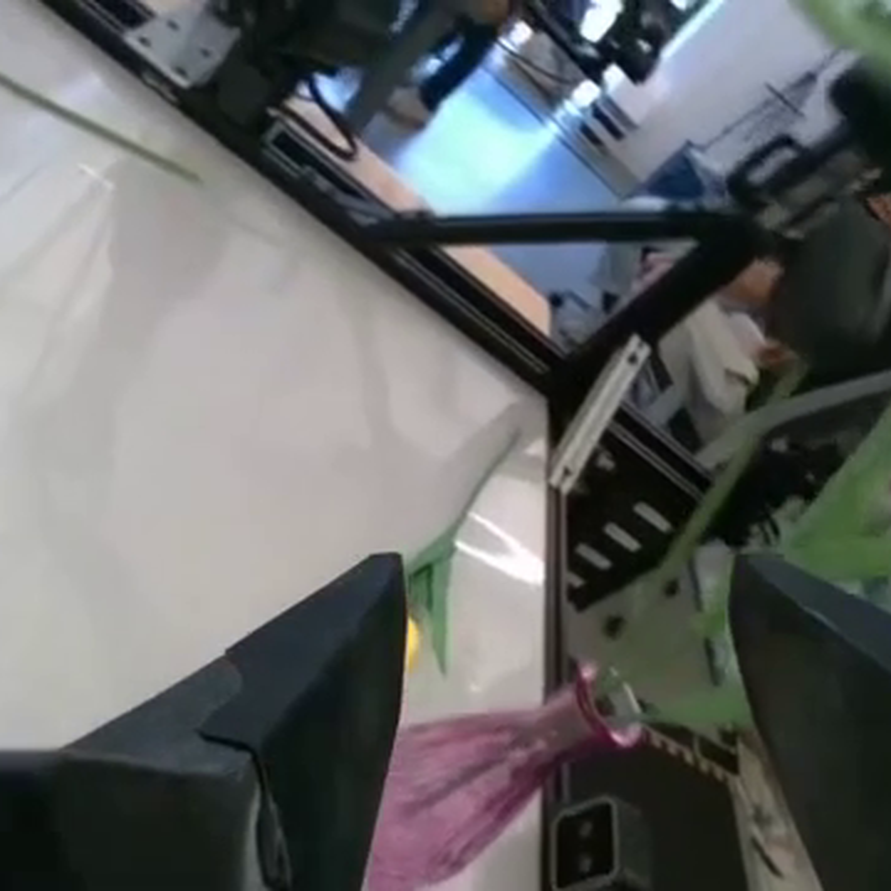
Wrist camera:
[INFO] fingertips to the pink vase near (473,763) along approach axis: 179 millimetres
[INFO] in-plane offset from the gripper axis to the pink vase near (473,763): 20 millimetres left, 185 millimetres down
